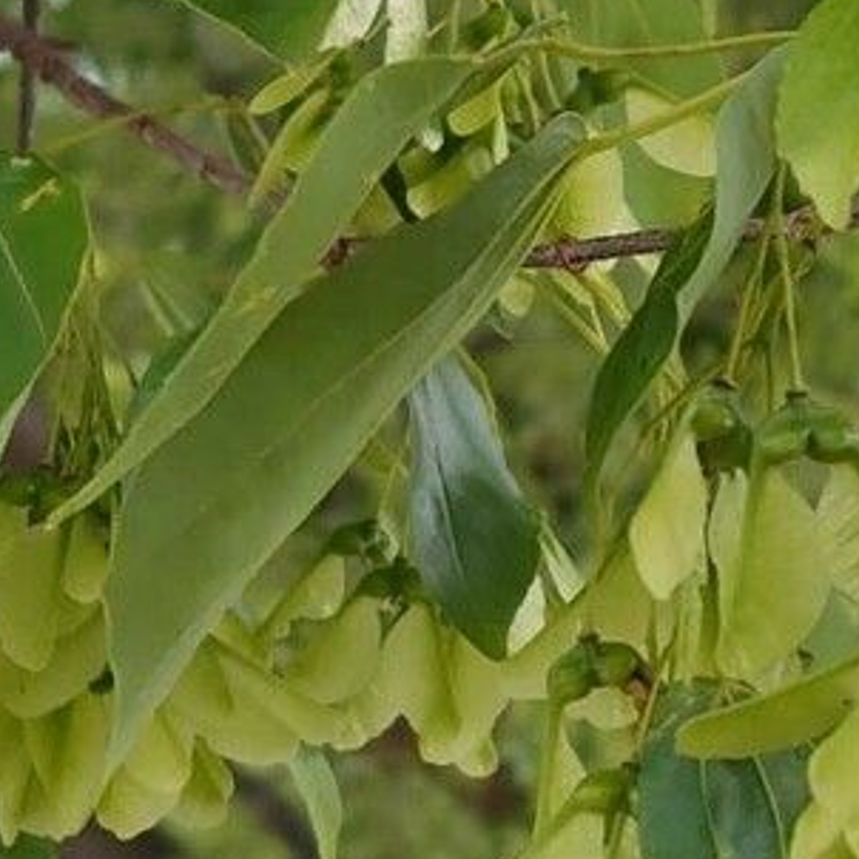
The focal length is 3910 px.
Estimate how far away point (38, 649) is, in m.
0.384
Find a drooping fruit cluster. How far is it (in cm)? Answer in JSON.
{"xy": [61, 678], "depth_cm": 38.7}
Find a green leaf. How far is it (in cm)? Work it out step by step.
Location: (305, 419)
Endpoints: (112, 749), (561, 118)
Size in the image = sqrt((561 - 112)**2 + (749 - 118)**2) = 774 px
Real size ~ 6.8 cm
Distance = focal length * real size / size in the image = 3910 * 6.8 / 774 = 34.4 cm
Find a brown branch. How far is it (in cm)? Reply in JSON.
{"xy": [237, 180], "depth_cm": 42.9}
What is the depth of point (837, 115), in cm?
32.8
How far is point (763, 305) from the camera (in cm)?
35.4
